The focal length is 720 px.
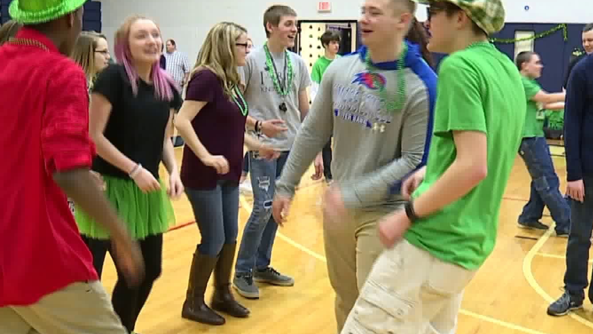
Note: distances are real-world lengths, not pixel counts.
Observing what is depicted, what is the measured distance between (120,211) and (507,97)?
5.90ft

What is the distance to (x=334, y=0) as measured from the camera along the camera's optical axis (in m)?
14.5

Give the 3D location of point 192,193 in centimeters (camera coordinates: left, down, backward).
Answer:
(56, 14, -386)

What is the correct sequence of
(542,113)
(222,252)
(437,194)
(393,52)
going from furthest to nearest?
(542,113), (222,252), (393,52), (437,194)

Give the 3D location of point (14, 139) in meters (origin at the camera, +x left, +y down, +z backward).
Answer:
(0.78, -0.08, -1.96)

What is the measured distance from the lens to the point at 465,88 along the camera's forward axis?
2014mm

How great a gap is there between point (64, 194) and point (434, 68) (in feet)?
6.71

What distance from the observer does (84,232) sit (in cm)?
314

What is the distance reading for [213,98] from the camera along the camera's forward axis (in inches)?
153

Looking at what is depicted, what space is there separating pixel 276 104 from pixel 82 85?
105 inches

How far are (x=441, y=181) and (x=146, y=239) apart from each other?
5.54ft

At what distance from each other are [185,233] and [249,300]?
1.89 metres

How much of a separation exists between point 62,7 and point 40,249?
2.30 ft

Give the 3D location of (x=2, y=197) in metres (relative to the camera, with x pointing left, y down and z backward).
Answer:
(0.82, 0.09, -1.99)

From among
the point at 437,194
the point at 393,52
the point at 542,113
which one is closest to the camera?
the point at 437,194

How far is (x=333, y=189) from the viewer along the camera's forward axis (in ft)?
8.89

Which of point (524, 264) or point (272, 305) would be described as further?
point (524, 264)

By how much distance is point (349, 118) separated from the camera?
2.73m

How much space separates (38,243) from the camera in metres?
2.00

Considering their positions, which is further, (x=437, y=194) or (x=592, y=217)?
(x=592, y=217)

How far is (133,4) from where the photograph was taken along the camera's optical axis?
17.2 metres

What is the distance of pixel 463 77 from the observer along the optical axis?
2018 millimetres
